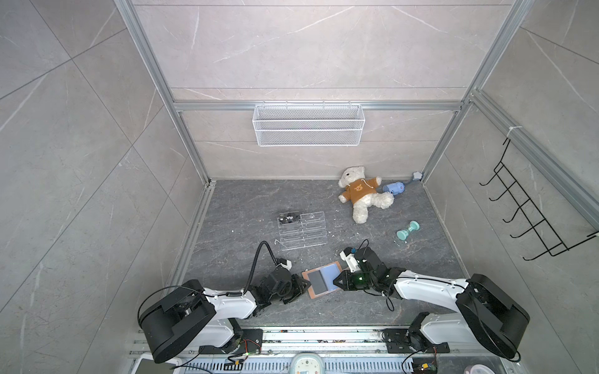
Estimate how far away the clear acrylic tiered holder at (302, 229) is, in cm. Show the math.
Endpoints: (300, 212), (303, 246)
Physical size ≈ 15.1 cm
Apparent size = √((303 − 300)² + (246 − 212)²) = 34 px
Focal length ≈ 230 px
Depth = focal length × physical size ÷ apparent size = 230 × 15.1 ÷ 34 = 102.1 cm
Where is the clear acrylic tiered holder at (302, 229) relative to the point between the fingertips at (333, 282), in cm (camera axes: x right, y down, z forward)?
-12.0, -18.2, 11.3
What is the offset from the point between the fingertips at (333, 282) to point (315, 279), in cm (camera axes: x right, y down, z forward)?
-6.8, -0.2, 2.3
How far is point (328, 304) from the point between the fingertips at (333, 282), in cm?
8.1
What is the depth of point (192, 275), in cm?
90.2
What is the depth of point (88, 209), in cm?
58.9
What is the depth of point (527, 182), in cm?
70.2
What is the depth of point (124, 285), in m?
0.711
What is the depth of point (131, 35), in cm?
73.4
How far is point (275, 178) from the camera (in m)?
1.251
